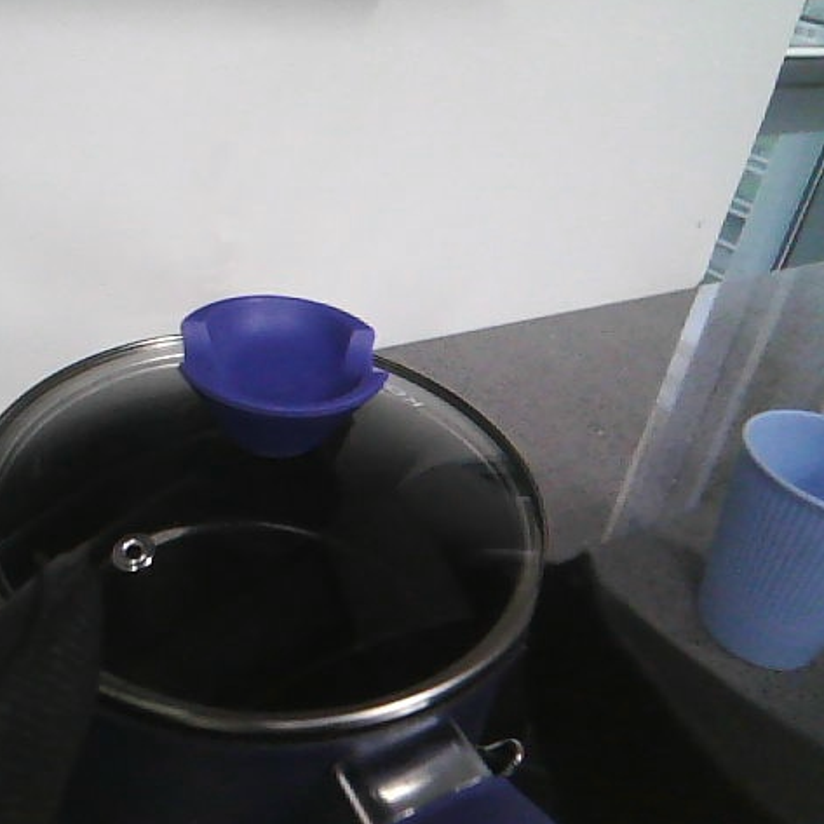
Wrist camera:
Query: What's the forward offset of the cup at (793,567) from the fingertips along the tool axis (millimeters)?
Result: About 223 mm.
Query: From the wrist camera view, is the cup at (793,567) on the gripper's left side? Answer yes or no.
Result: No.
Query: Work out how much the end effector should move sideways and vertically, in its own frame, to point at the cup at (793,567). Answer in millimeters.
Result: 207 mm to the right, 138 mm down.
